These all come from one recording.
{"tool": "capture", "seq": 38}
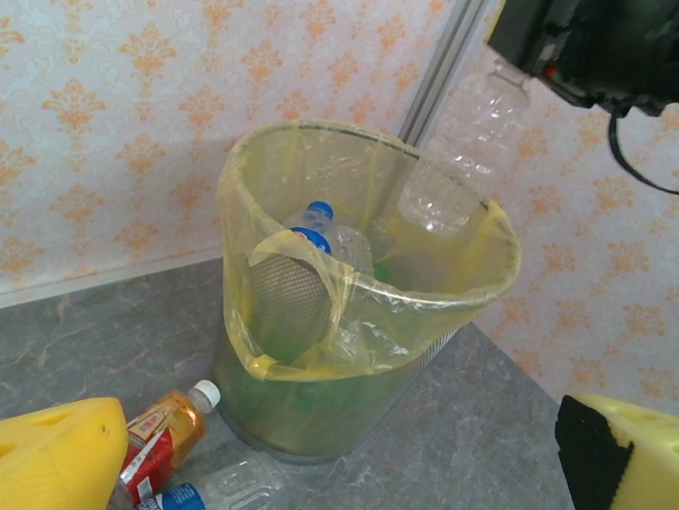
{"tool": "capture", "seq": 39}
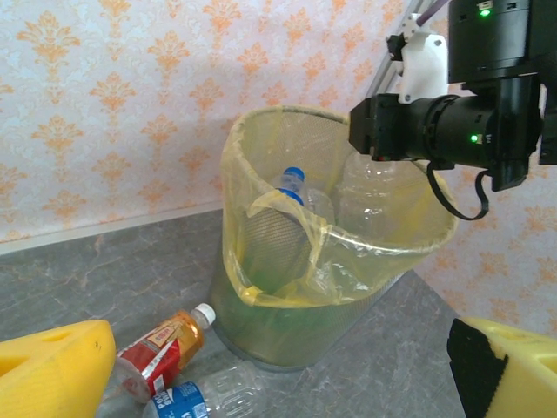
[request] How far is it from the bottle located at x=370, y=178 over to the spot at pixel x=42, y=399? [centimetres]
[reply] roughly 47.2 cm
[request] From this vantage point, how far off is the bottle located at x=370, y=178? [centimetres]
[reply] roughly 49.5 cm
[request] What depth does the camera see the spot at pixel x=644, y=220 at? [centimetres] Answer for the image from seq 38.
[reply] roughly 60.5 cm
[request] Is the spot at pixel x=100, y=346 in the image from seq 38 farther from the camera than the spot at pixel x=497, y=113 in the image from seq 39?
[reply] yes
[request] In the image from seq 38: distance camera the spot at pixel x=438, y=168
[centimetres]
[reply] roughly 36.7 cm
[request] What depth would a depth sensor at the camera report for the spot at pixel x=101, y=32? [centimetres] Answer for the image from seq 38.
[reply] roughly 42.1 cm
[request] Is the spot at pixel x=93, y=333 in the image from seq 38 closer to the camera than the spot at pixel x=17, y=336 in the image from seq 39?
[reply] no
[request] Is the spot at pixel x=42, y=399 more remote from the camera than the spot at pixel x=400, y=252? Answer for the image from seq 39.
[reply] no
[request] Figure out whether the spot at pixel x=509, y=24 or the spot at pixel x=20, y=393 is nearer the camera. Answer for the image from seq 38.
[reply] the spot at pixel x=509, y=24
